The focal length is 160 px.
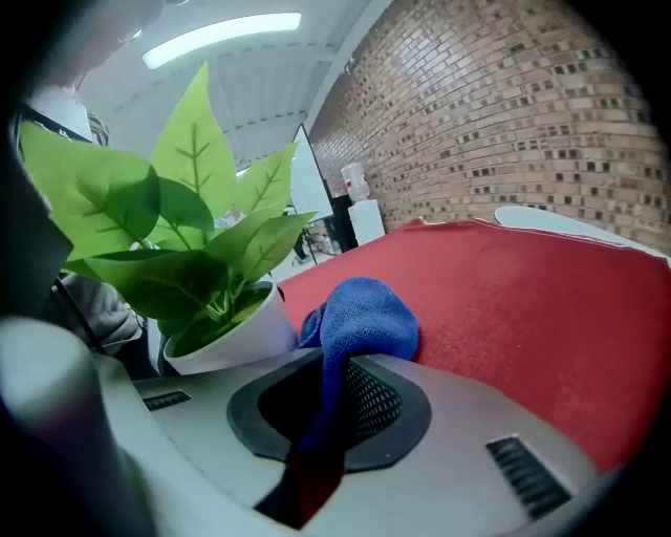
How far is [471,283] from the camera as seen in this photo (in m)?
0.154

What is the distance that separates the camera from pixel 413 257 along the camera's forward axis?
273 mm

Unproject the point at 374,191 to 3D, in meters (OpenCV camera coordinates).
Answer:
(0.606, -1.078, 2.040)

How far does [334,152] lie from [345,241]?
161.8 cm

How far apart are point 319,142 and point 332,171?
0.742 m

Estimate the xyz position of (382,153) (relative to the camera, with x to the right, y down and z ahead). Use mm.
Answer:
(603, -1365, 1596)

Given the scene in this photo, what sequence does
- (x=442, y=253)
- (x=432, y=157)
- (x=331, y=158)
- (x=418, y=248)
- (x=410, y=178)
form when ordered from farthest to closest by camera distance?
1. (x=331, y=158)
2. (x=410, y=178)
3. (x=432, y=157)
4. (x=418, y=248)
5. (x=442, y=253)

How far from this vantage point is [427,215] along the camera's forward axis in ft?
4.783

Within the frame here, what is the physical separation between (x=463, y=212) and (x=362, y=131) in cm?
159.9

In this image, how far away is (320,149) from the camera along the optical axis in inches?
111.82

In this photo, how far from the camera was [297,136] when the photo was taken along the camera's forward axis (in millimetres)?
1433

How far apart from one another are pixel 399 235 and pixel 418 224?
0.082m

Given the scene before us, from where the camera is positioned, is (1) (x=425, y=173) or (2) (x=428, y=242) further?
(1) (x=425, y=173)

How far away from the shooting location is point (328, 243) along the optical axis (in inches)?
130.26

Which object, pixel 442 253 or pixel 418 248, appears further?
pixel 418 248

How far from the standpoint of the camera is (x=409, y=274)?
0.232 metres

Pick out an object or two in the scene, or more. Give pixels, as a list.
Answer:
- flower pot [240, 339]

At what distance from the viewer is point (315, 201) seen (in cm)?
182.4
